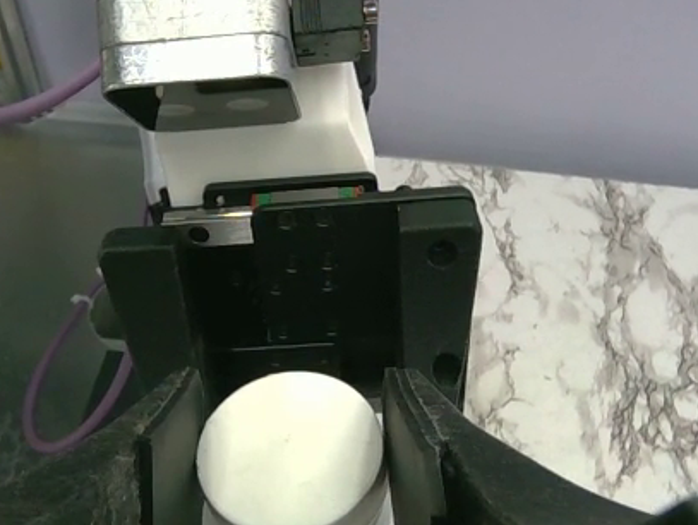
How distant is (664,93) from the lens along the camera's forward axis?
2.405 feet

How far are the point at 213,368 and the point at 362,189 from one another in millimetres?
69

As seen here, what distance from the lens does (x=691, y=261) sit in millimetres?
685

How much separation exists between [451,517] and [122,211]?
631 millimetres

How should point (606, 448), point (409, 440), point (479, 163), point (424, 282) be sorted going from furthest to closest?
point (479, 163)
point (606, 448)
point (424, 282)
point (409, 440)

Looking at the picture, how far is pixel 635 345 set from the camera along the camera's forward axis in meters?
0.606

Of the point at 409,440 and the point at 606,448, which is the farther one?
the point at 606,448

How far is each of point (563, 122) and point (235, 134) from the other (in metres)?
0.647

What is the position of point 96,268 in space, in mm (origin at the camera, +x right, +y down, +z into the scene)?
(-230, 6, 606)

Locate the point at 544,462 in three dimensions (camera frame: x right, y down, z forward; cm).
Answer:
(15.1, 15.5, 51.9)

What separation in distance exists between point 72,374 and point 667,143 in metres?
0.669

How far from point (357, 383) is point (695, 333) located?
50.9 centimetres

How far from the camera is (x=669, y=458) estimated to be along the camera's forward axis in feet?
1.739

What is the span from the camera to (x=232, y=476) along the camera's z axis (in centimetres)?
13.1

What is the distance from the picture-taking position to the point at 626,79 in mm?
723

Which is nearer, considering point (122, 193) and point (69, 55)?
point (122, 193)

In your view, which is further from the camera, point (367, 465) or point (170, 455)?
point (367, 465)

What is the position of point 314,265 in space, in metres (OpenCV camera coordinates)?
(-0.010, 0.001, 0.195)

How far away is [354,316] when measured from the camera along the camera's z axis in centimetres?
20.6

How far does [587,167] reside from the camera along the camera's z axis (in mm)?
804

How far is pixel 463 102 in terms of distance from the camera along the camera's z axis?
75.0 cm

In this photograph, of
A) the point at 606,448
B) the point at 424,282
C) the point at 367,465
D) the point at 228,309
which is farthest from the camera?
the point at 606,448

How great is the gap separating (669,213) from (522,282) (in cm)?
21.0
